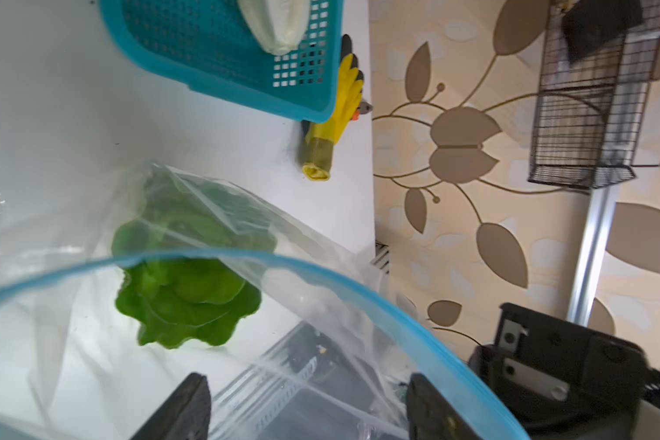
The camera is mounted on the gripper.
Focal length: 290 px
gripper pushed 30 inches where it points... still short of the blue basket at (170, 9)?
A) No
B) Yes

A

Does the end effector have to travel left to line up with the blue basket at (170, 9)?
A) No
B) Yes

B

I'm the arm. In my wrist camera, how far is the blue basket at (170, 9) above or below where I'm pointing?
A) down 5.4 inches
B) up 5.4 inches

B

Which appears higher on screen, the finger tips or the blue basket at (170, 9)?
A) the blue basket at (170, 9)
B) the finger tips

A

